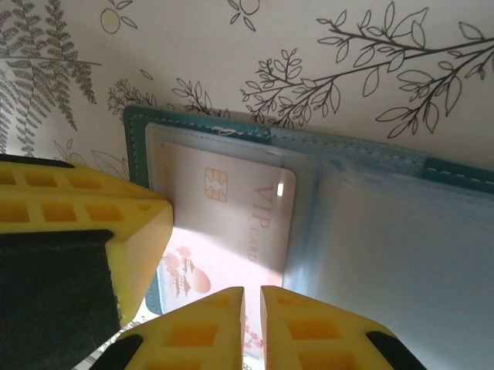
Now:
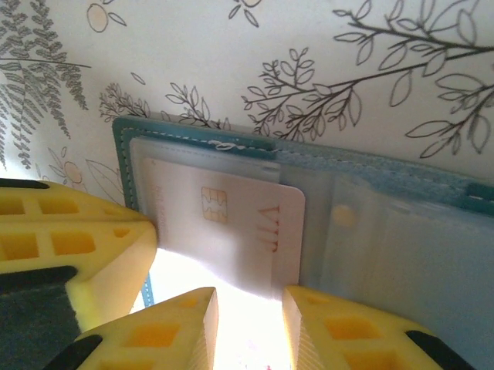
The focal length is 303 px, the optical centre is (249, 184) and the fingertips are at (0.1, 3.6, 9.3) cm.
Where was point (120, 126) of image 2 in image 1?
[131, 113]
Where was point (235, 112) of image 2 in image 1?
[234, 104]
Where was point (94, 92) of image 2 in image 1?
[103, 88]
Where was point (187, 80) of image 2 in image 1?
[191, 76]
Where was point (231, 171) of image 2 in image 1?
[232, 154]
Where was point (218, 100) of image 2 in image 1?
[220, 93]
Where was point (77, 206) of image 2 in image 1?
[101, 183]
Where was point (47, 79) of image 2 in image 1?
[57, 76]
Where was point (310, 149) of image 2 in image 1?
[300, 134]
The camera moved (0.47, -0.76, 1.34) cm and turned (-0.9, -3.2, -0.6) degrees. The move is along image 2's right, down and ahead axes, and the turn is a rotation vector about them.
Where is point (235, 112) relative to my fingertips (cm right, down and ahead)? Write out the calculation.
In image 1: (234, 104)
Lens distortion: small
Corrected for the turn = (234, 104) rotated by (0.9, 3.2, 0.6) degrees = (252, 99)
Parallax in x = 252 - 235 = 17 px
Pixels from centre = 252 - 249 = 3 px
Depth = (focal length * move right - pixels from centre * move ahead) / parallax = (303 * 0.47 - 3 * 1.34) / 17 = (142.41 - 4.02) / 17 = 138.39 / 17 = 8.1 cm
Right of the camera = (x - centre x) * depth / focal length = (235 - 249) * 8.1 / 303 = -0.4 cm
Down from the camera = (y - centre y) * depth / focal length = (112 - 184) * 8.1 / 303 = -1.9 cm
From the fingertips = (right, down, depth) - fingertips = (-0.4, -1.9, 8.1) - (0.1, 3.6, 9.3) = (-0.5, -5.5, -1.2) cm
If I closed now, would that point be between the fingertips? no
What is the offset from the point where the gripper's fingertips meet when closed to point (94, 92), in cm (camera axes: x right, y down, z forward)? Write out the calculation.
In image 1: (103, 88)
Lens distortion: small
Corrected for the turn = (103, 88) rotated by (0.9, 3.2, 0.6) degrees = (124, 84)
Parallax in x = 124 - 94 = 30 px
Pixels from centre = 124 - 249 = -125 px
Depth = (focal length * move right - pixels from centre * move ahead) / parallax = (303 * 0.47 - (-125) * 1.34) / 30 = (142.41 - (-167.5)) / 30 = 309.91 / 30 = 10.3 cm
Right of the camera = (x - centre x) * depth / focal length = (94 - 249) * 10.3 / 303 = -5.3 cm
Down from the camera = (y - centre y) * depth / focal length = (92 - 184) * 10.3 / 303 = -3.1 cm
From the fingertips = (right, down, depth) - fingertips = (-5.3, -3.1, 10.3) - (0.1, 3.6, 9.3) = (-5.4, -6.7, 1.0) cm
If I closed now, would that point be between the fingertips? no
